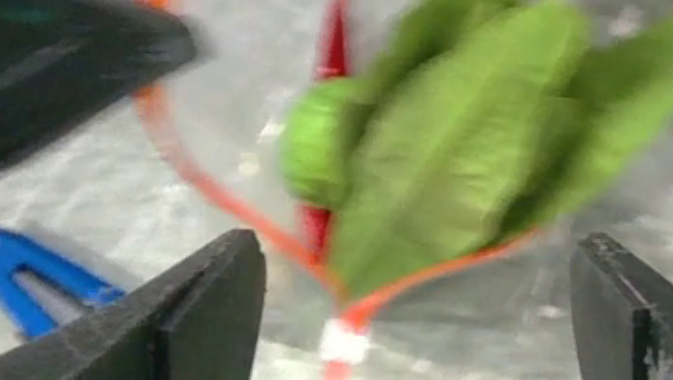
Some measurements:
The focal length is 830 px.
Is the separation between the spot at pixel (x=398, y=115) and the camera under 5.7 inches? Format: JSON
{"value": false}

What's the depth of the spot at pixel (x=536, y=375) in this frame? Measure in inches. Format: JSON
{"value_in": 15.8}

How far is the spot at pixel (x=243, y=115) located from the spot at pixel (x=341, y=224)? Measure in inches. Format: JSON
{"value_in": 10.1}

What is the distance between the camera and the spot at pixel (x=369, y=283)? Measure in inches. Format: JSON
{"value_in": 13.2}

How far back from the lens is the spot at pixel (x=341, y=224)? Measure in inches. Format: JSON
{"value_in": 13.1}

